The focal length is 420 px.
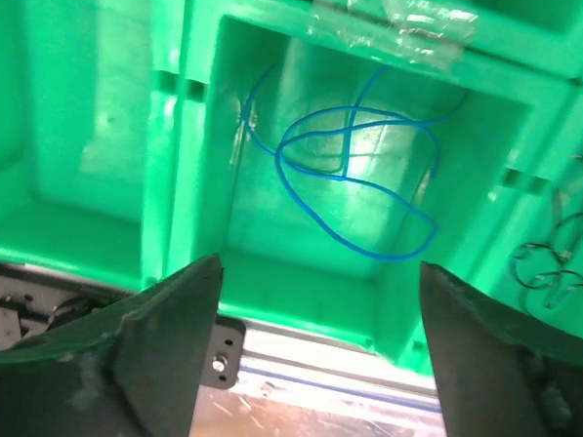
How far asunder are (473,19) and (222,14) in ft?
0.247

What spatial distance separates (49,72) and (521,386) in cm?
25.2

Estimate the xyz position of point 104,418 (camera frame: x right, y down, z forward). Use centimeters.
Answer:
(-3.4, 3.6, 7.9)

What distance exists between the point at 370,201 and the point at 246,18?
0.138 metres

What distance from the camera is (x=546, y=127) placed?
13.4 cm

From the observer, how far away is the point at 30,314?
1.032 feet

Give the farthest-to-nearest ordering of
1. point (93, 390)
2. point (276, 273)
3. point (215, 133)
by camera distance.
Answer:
point (276, 273), point (215, 133), point (93, 390)

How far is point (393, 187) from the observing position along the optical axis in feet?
0.771

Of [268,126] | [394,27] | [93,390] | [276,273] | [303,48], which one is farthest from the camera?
[276,273]

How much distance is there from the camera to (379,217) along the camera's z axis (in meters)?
0.246

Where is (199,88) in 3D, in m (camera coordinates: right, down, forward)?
(-0.031, -0.044, 0.145)

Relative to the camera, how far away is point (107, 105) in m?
0.234

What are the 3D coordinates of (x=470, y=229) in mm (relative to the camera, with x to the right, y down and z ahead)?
(69, 4, 158)

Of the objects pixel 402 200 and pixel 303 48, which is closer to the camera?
pixel 303 48

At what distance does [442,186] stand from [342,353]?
168 millimetres

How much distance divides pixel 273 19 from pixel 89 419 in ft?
0.370

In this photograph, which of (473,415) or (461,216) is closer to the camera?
(473,415)

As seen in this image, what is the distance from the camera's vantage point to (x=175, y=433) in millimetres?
115

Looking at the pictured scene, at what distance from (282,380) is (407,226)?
173 mm

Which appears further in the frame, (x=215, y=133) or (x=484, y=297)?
(x=215, y=133)

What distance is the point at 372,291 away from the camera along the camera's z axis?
0.263 meters

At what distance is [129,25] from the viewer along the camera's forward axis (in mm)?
212

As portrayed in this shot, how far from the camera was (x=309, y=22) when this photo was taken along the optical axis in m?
0.128
